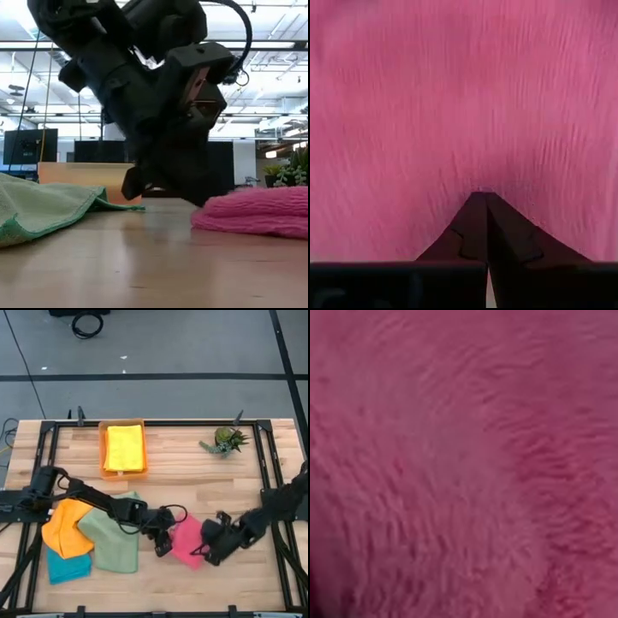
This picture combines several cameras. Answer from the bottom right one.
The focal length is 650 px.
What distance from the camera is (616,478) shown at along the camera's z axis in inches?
7.04

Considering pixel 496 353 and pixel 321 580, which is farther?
pixel 496 353

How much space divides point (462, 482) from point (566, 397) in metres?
0.046

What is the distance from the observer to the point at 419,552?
127 millimetres

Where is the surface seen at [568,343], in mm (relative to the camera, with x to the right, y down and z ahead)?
(24, -29, 178)

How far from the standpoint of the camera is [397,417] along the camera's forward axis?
0.133 meters

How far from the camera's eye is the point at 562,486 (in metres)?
0.164

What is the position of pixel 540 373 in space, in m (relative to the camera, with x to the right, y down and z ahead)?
(0.017, -0.021, 0.170)

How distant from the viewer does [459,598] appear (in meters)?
0.133

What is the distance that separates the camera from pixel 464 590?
13.4 cm

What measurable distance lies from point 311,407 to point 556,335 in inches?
3.08

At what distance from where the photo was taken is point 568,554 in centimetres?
16.1

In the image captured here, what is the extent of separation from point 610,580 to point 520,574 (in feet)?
0.102

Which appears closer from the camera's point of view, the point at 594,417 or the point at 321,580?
the point at 321,580

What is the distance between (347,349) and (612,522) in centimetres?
8.1

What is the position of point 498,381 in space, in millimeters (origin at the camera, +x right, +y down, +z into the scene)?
(6, -18, 159)

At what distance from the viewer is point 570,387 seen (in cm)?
17.6

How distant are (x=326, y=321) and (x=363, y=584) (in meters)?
0.051

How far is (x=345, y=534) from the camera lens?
116 millimetres

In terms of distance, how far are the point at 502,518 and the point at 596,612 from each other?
0.120 feet
